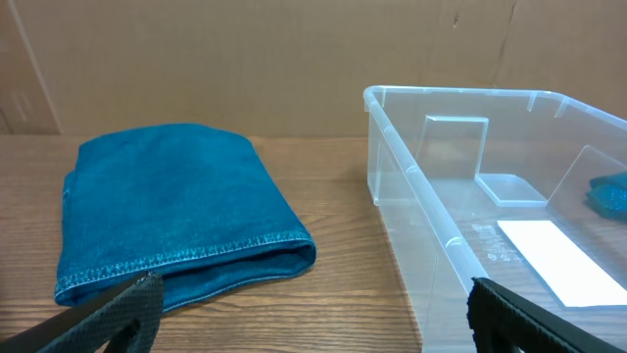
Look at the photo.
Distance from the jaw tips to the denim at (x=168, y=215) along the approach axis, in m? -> Roughly 0.186 m
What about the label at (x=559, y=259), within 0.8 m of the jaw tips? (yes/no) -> Yes
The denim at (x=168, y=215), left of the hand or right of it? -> Left
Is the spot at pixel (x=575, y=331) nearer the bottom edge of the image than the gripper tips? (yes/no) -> Yes
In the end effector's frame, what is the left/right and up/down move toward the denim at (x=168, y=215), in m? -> 0.141 m left and 0.094 m down
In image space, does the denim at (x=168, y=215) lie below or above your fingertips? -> Above
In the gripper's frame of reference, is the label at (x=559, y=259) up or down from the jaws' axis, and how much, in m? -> 0.160 m down
